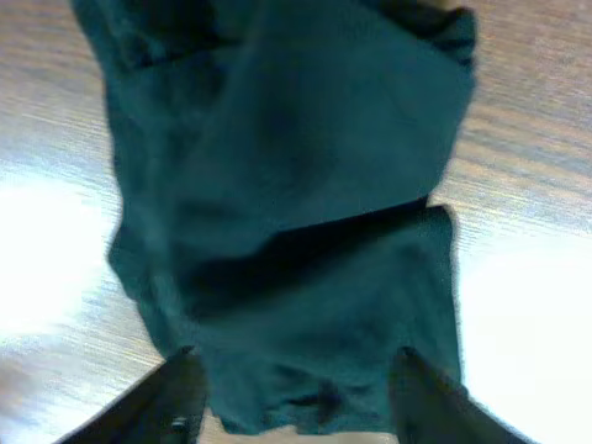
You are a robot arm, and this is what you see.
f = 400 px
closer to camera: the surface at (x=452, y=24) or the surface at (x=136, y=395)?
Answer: the surface at (x=136, y=395)
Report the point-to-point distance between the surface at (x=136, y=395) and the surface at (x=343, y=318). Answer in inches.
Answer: around 6 inches
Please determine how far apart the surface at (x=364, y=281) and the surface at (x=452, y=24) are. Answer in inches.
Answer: around 5 inches
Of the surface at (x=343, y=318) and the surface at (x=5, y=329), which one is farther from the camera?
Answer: the surface at (x=5, y=329)
